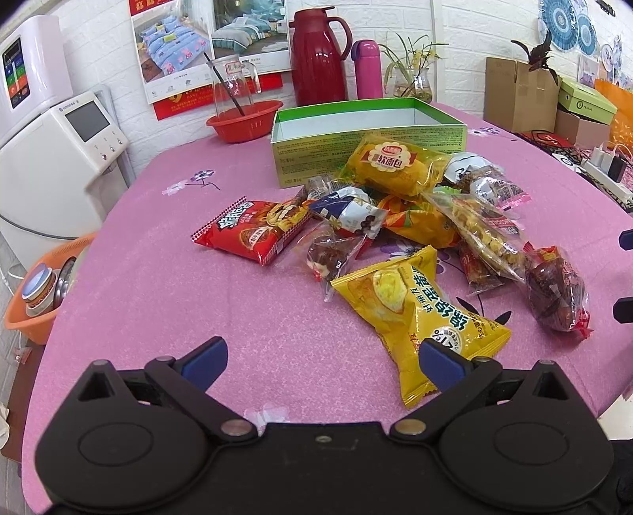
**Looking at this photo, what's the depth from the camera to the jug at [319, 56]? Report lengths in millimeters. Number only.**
561

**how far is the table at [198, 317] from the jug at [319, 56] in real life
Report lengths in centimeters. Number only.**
64

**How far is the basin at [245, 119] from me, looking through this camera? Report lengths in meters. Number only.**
0.54

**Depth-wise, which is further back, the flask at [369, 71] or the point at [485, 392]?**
flask at [369, 71]

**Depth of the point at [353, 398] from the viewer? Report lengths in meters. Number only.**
0.18

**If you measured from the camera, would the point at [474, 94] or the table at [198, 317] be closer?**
table at [198, 317]

